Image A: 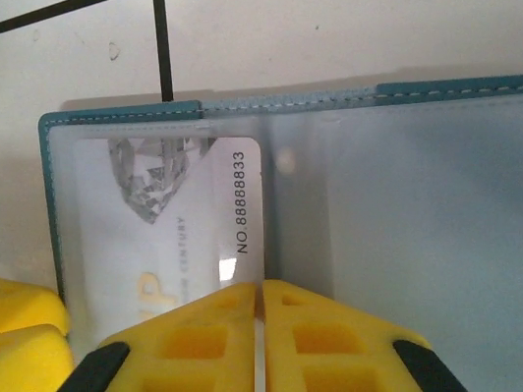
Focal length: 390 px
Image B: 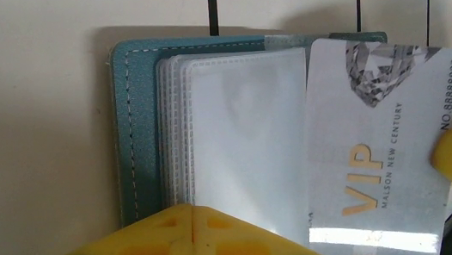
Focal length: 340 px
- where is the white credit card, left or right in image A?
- Left.
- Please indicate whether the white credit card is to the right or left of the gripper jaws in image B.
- Right.
